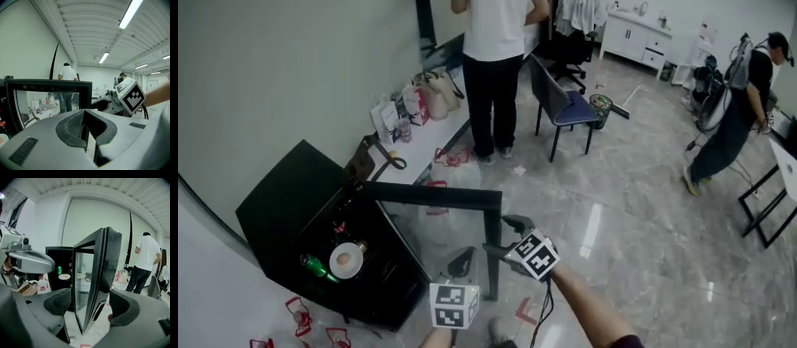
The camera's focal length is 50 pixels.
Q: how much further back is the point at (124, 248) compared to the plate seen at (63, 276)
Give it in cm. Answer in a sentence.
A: Compared with the plate seen at (63, 276), the point at (124, 248) is farther from the lens by 44.2 cm.
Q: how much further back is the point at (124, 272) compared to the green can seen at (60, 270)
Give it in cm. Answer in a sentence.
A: Compared with the green can seen at (60, 270), the point at (124, 272) is farther from the lens by 41.1 cm.
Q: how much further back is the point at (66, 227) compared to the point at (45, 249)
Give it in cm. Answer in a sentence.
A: Compared with the point at (45, 249), the point at (66, 227) is farther from the lens by 51.7 cm.
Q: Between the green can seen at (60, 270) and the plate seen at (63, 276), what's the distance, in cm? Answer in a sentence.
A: In the real scene, the green can seen at (60, 270) and the plate seen at (63, 276) are separated by 11.6 cm, point to point.
